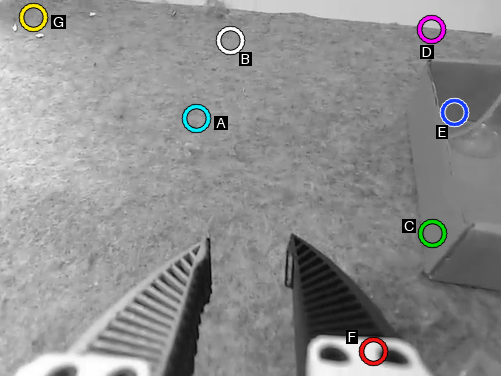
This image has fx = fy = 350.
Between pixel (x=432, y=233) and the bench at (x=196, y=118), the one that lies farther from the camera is the bench at (x=196, y=118).
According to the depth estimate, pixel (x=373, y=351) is 7.7 cm from the camera.
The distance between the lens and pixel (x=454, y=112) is 31.9 cm.
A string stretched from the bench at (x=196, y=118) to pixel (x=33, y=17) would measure 30.4 cm.
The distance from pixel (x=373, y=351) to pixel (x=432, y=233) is 17.7 cm.
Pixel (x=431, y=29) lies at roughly 40.6 cm from the camera.
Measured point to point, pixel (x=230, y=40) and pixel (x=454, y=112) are 24.6 cm apart.
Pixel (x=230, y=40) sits 40.4 cm from the camera.
